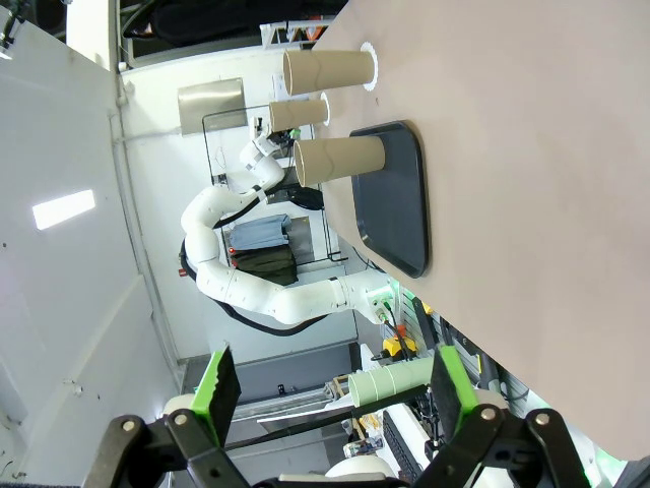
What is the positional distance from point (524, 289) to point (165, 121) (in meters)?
4.20

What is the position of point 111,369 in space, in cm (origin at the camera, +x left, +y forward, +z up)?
(198.4, 282.2, -105.1)

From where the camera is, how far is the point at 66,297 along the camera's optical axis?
2255 mm

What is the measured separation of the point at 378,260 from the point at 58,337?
2.45 meters

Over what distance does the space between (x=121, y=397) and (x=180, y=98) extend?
320.0 centimetres

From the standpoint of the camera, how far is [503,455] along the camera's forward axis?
90mm

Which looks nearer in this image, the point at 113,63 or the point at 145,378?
the point at 113,63

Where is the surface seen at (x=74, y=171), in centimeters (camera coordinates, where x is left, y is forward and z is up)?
(211.2, 248.5, 68.1)

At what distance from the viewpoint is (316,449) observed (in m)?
3.17

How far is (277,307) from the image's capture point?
1.05m

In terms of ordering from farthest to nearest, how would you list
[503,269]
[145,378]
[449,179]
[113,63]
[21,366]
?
[145,378], [113,63], [21,366], [449,179], [503,269]

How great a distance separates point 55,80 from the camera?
2000mm

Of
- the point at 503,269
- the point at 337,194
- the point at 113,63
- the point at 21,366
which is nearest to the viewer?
the point at 503,269

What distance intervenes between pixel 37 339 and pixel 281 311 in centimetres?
191.9

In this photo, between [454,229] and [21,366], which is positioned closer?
[454,229]

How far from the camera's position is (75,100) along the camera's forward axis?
239.7 cm

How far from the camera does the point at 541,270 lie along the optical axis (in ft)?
1.08

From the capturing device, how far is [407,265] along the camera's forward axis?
651 mm

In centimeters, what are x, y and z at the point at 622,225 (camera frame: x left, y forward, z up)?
(-22.7, 22.2, 2.2)

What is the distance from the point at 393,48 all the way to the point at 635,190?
0.45m

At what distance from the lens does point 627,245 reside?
0.721ft

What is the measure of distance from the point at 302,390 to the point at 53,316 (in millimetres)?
3860

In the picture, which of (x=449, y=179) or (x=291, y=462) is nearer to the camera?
(x=449, y=179)
